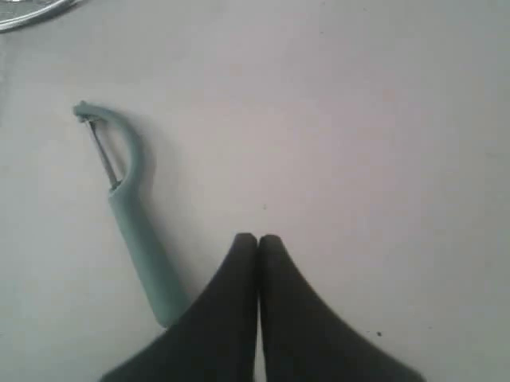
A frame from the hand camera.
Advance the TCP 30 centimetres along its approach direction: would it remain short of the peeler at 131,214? No.
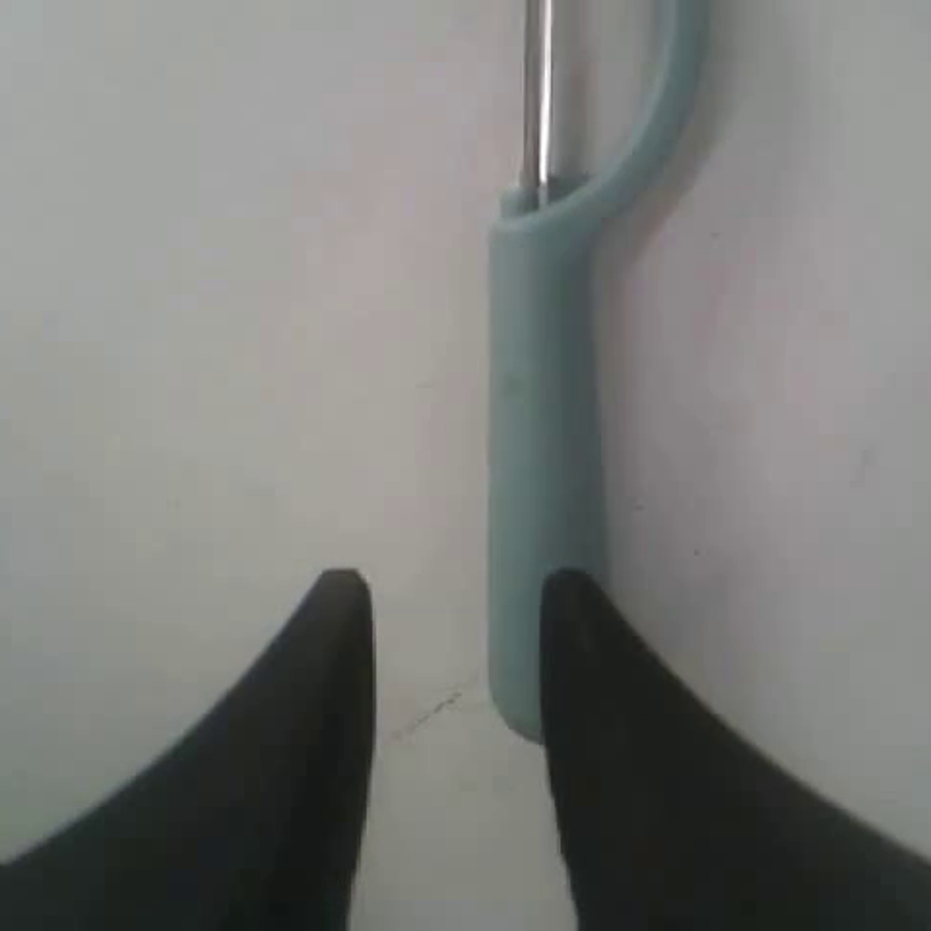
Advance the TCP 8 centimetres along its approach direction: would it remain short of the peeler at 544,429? No.
